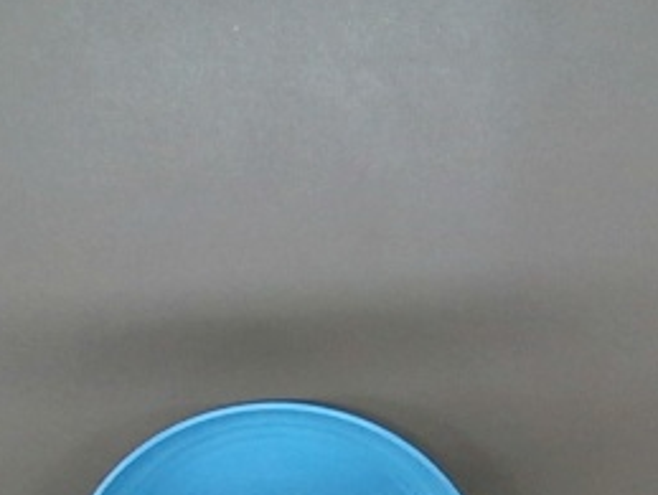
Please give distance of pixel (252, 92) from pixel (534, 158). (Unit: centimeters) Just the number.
12.6
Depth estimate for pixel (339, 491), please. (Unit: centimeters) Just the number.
44.2
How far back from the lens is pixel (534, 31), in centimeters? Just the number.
43.6
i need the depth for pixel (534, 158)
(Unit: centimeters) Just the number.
44.0
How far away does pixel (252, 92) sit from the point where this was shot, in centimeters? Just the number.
43.6
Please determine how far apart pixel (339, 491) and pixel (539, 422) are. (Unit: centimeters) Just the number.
9.8
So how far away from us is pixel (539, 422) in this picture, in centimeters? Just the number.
44.9
